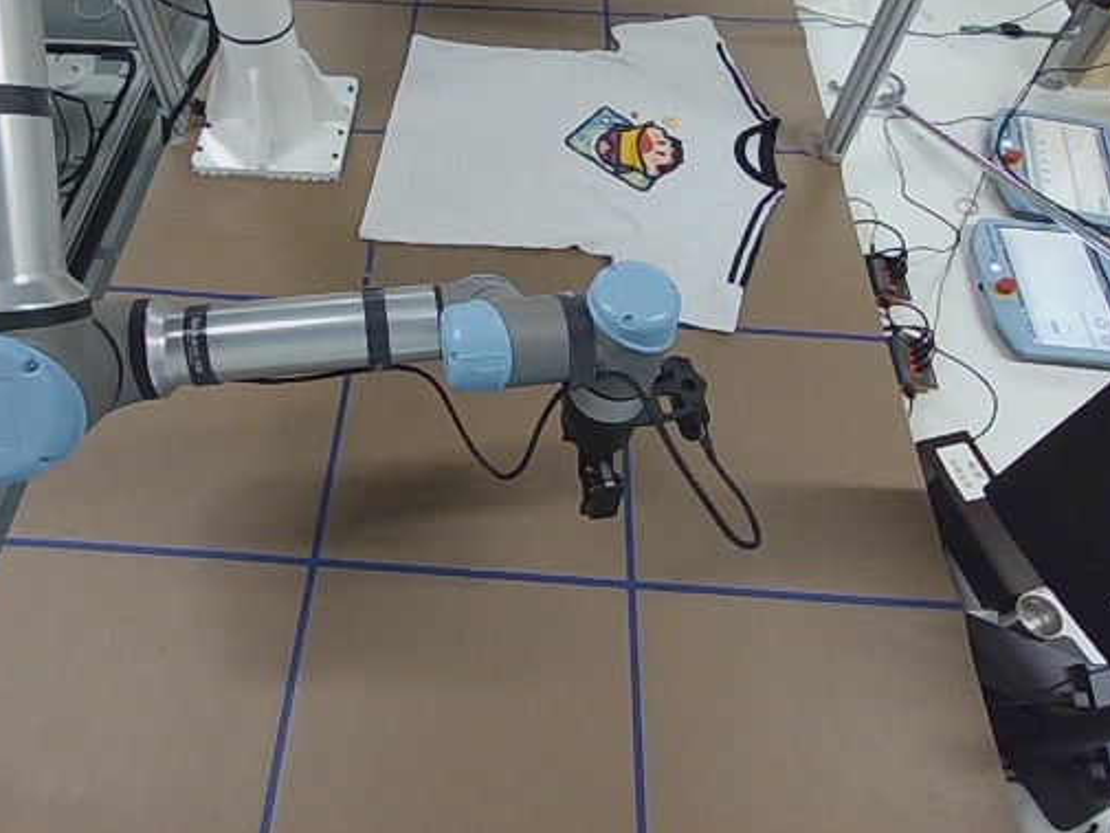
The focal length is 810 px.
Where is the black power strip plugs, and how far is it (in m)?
(913, 354), 1.292 m
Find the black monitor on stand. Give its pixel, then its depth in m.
(1073, 673), 0.995 m
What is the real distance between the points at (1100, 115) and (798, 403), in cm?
113.4
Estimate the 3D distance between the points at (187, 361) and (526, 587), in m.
0.511
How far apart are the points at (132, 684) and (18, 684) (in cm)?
13.2
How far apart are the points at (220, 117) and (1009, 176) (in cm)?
146.8
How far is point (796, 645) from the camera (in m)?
0.970
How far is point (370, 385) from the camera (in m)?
1.173
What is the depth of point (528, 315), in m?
0.666
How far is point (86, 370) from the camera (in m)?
0.617
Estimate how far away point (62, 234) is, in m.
0.613
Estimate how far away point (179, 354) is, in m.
0.736
